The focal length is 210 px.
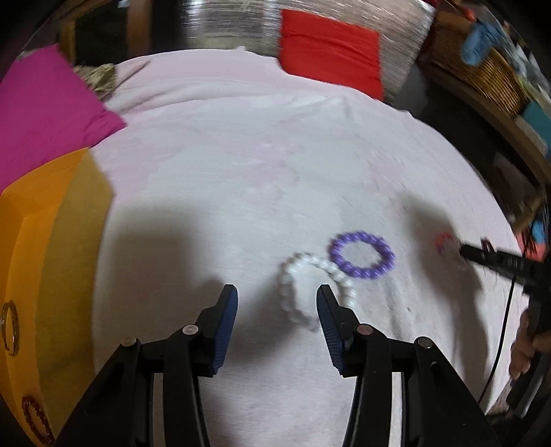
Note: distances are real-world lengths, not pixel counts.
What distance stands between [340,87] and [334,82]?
12.2 cm

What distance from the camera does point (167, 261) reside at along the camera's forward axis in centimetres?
14.7

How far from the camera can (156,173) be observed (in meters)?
0.195

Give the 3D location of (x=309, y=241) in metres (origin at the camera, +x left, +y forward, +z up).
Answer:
(-0.029, 0.178, -0.004)

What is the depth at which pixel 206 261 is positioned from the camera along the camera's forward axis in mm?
153

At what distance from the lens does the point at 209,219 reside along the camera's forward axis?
0.571 ft

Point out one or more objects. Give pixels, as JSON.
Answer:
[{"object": "wicker basket", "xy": [482, 75]}, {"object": "gold ring", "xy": [10, 326]}, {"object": "purple bracelet", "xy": [362, 254]}, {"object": "orange box", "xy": [51, 240]}, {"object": "white bracelet", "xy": [310, 285]}]

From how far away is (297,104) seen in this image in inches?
13.55

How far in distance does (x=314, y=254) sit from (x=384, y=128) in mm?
361

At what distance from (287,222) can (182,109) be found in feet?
0.985

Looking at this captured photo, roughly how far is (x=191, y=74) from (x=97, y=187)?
1.175 ft

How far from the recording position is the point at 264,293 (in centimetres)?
14.7

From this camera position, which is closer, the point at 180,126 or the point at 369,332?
the point at 369,332

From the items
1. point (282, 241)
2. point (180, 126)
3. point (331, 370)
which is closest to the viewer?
point (331, 370)

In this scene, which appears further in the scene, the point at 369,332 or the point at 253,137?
the point at 253,137

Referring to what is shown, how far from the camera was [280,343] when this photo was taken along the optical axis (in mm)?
129

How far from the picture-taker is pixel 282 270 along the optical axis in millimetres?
159

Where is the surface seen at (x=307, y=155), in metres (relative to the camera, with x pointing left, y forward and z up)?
(-0.040, 0.243, 0.098)
